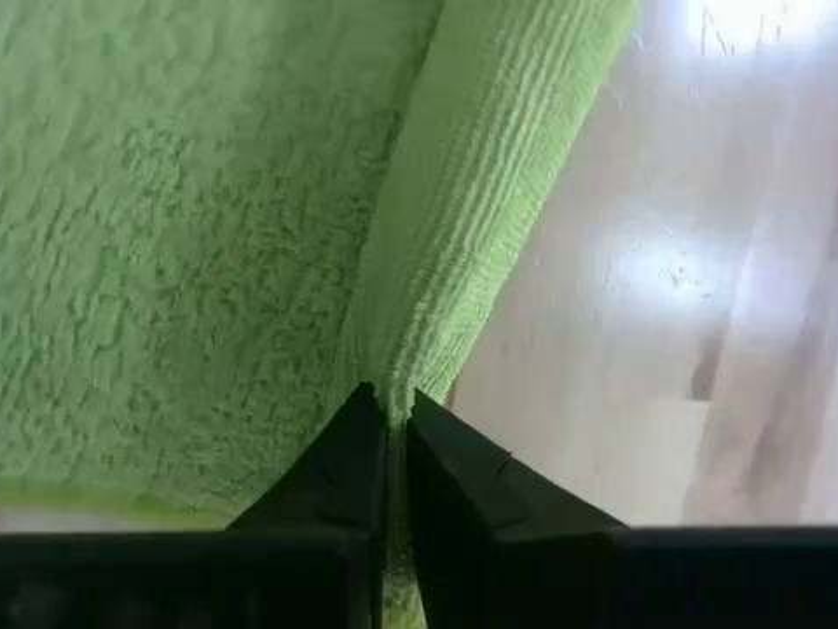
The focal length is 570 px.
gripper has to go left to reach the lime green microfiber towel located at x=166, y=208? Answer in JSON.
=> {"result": true}
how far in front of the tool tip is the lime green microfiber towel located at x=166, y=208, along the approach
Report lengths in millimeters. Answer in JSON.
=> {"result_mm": 7}
